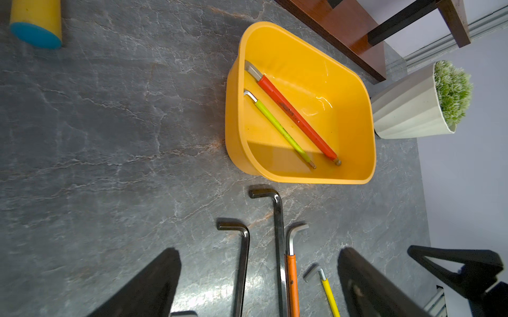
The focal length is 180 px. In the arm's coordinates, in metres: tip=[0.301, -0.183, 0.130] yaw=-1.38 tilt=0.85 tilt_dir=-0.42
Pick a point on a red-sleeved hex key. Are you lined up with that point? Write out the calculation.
Red-sleeved hex key: pixel (297, 118)
Spot straight below the gripper: (196, 225)
Offset right in the image ≈ 0.137 m
Offset up in the image ≈ 0.136 m
Image right, in the arm's axes = (cos(yaw), sin(yaw)) = (cos(-1.38), sin(-1.38)) = (0.190, -0.982)
Image up, in the arm's axes = (-sin(yaw), cos(yaw)) = (0.982, 0.190)
Move = offset right × image right + offset up × image up = 0.137 × (0.190, -0.982) + 0.136 × (0.982, 0.190) = (0.160, -0.109) m
New position = tip + move = (0.301, -0.183) + (0.160, -0.109) = (0.461, -0.292) m
Distance to move = √(0.160² + (-0.109)²) = 0.194 m
Lined up (within 0.02 m)? 0.194 ≥ 0.02, so no
